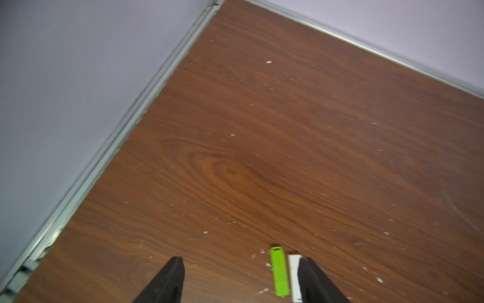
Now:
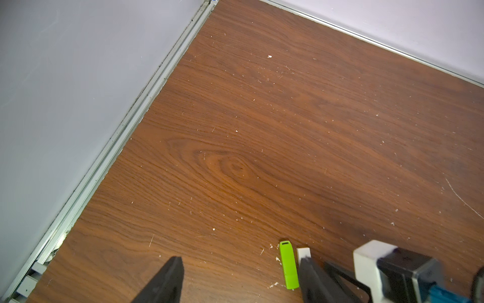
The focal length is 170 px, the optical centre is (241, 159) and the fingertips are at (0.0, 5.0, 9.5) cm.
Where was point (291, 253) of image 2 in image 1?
[282, 259]
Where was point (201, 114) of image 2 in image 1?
[198, 117]
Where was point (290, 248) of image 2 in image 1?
[282, 254]
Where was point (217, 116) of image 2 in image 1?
[214, 119]
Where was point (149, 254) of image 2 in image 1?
[140, 255]
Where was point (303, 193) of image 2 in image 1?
[297, 199]
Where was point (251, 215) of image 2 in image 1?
[243, 220]
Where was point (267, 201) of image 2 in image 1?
[260, 206]
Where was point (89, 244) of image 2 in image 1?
[81, 242]
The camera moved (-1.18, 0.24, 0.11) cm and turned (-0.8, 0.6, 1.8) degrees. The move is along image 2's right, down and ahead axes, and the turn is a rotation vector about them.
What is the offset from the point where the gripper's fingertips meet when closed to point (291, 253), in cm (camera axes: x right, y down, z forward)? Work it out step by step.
Same point in image 1: (282, 259)
Lens distortion: small
Corrected for the turn = (282, 259) rotated by (0.8, -0.6, -1.8) degrees = (283, 254)
Shift in x = 283 − 291 = -8 px, too small to triangulate
Depth ≈ 24.4 cm
Right of the camera ≈ 7.1 cm
Down from the camera ≈ 12.6 cm
Offset = (right, down, depth) − fingertips = (7.1, 12.6, 24.4) − (0.0, 5.0, 9.5) = (7.1, 7.6, 14.9) cm
If I closed now, would that point be between the fingertips? no
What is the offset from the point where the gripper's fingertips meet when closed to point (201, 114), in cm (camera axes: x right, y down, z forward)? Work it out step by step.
Same point in image 1: (198, 117)
Lens distortion: small
Corrected for the turn = (198, 117) rotated by (0.8, -0.6, -1.8) degrees = (195, 116)
Shift in x = 195 − 201 = -6 px, too small to triangulate
Depth ≈ 30.6 cm
Right of the camera ≈ -7.4 cm
Down from the camera ≈ -7.7 cm
Offset = (right, down, depth) − fingertips = (-7.4, -7.7, 30.6) − (0.0, 5.0, 9.5) = (-7.4, -12.7, 21.1) cm
If I closed now, would that point be between the fingertips? no
